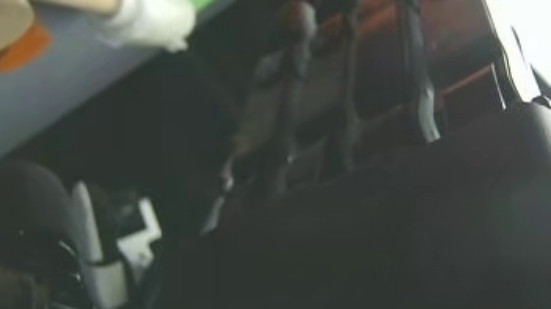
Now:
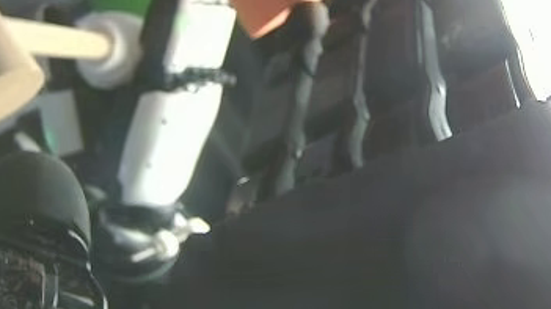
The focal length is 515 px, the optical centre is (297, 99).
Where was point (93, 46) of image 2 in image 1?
out of view
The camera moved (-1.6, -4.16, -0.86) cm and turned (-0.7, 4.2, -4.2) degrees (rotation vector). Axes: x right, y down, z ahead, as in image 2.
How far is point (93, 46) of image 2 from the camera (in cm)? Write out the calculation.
Same point in image 1: out of view, so can't triangulate
Estimated depth ~ 30.3 cm
